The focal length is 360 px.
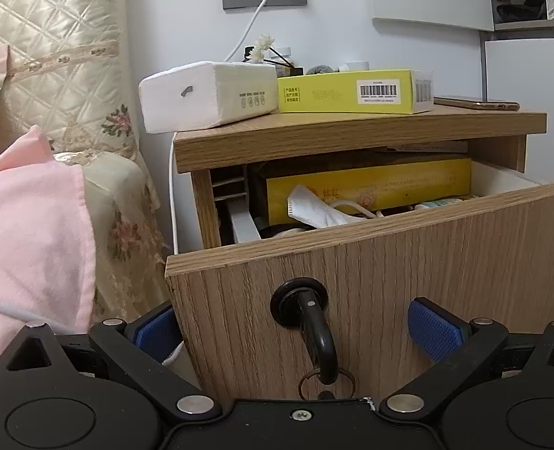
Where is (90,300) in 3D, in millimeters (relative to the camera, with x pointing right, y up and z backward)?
(-124, -50, -211)

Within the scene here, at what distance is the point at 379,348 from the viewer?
0.139m

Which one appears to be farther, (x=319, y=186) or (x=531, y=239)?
(x=319, y=186)

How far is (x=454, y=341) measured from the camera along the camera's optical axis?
9.9cm

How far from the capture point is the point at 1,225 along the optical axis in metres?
0.195

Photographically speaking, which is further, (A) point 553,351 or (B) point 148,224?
(B) point 148,224

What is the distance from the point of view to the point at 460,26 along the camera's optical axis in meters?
0.685

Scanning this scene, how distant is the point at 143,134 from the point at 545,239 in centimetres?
66.7

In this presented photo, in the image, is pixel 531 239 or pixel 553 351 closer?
pixel 553 351

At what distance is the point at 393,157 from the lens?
370mm

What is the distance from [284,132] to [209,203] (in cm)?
8.8

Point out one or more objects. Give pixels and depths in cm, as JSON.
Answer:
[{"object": "nightstand", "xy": [360, 128], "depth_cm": 27.7}]

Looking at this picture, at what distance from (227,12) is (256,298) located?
26.23 inches

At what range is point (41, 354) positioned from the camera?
0.080 m

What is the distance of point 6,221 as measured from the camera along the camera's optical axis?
20.4 cm

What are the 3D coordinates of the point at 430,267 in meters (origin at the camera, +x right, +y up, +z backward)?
(0.063, -0.018, -0.137)

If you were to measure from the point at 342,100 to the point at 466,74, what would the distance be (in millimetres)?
654

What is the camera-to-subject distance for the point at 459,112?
0.984ft
